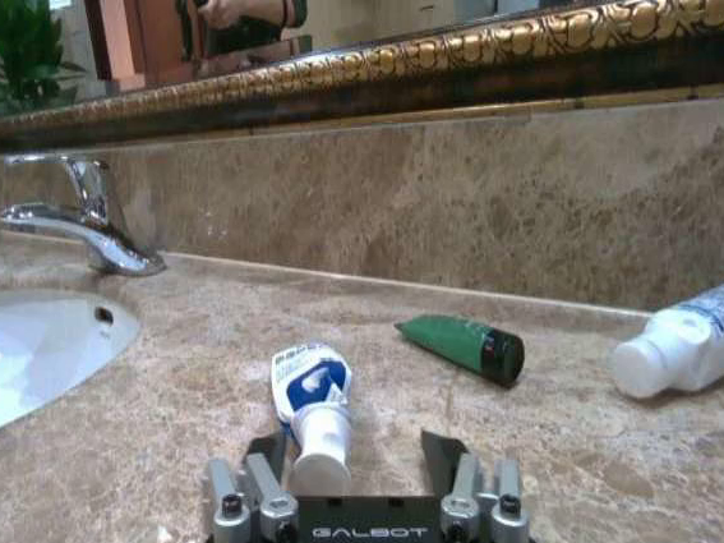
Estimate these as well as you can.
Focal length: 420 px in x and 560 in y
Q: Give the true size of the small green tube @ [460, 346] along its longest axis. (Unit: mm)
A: 90 mm
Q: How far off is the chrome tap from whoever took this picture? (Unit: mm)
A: 546 mm
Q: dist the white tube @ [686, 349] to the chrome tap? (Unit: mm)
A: 611 mm
